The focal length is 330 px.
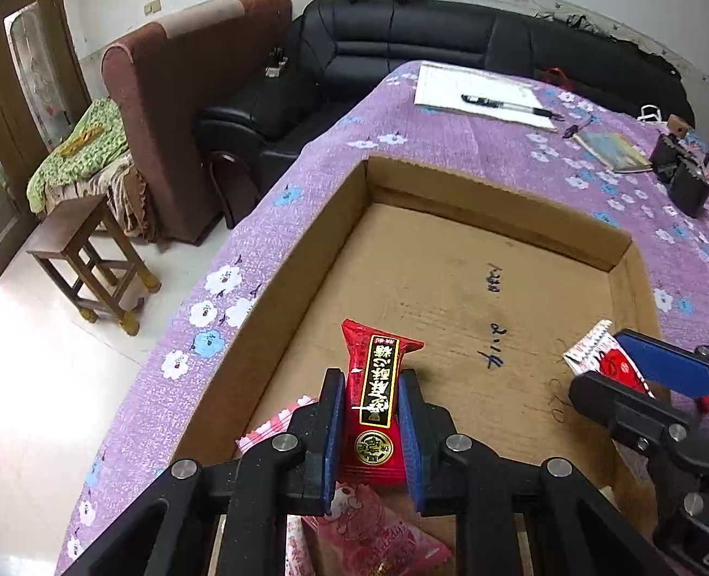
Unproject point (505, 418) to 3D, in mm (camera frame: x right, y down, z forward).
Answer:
(73, 63, 141)

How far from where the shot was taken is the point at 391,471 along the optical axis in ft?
0.336

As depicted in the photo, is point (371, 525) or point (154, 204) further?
point (154, 204)

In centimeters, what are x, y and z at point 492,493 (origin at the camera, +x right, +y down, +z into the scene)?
(3.0, 4.6, 5.9)

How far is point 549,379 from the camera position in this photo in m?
0.150

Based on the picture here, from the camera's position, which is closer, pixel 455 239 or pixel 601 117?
pixel 455 239

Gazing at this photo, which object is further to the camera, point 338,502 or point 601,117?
point 601,117

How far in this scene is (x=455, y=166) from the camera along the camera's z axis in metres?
0.267

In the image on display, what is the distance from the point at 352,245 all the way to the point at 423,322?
7.1 centimetres

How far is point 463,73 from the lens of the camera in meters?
0.433

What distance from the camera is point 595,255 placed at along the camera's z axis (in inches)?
7.47

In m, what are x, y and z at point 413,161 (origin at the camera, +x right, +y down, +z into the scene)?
(0.039, -0.084, 0.208)

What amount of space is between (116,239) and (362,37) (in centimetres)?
122.6

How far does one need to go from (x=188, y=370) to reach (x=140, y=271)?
3.963 feet

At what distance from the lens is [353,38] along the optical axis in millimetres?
1088

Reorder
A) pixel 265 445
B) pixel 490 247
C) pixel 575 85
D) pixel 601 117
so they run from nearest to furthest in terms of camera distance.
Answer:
pixel 265 445 < pixel 490 247 < pixel 601 117 < pixel 575 85

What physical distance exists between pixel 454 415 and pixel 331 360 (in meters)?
0.067

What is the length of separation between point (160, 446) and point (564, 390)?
0.213m

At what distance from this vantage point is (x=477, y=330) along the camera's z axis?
171 millimetres

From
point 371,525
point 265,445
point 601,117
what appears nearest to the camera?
point 265,445

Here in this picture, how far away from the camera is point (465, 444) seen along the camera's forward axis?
3.03 inches

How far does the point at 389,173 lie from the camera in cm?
21.8

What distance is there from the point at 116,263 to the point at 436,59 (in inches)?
60.49
